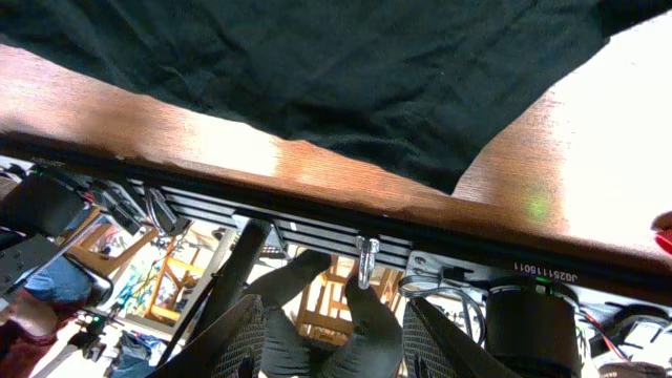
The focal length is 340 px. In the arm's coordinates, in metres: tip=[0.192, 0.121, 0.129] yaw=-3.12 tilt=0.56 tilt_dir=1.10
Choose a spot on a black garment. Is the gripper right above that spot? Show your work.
Black garment: pixel (393, 80)
Going straight down, the gripper lands at: (411, 51)
Error right in the picture ≈ -0.006 m
Error up in the picture ≈ -0.019 m
Picture right, in the arm's axes = (cos(yaw), sin(yaw)) = (cos(-3.12), sin(-3.12)) = (-1.000, -0.022)
Picture up, in the arm's axes = (-sin(yaw), cos(yaw)) = (0.022, -1.000)
Move = error right · picture right + error up · picture up = -0.006 · (-1.000, -0.022) + (-0.019) · (0.022, -1.000) = (0.006, 0.019) m
Target = tip + move = (0.192, 0.121) + (0.006, 0.019) = (0.198, 0.140) m
Length of the move = √(0.006² + 0.019²) = 0.01992 m
Lined up (within 0.02 m)? 0.01992 < 0.02, so yes
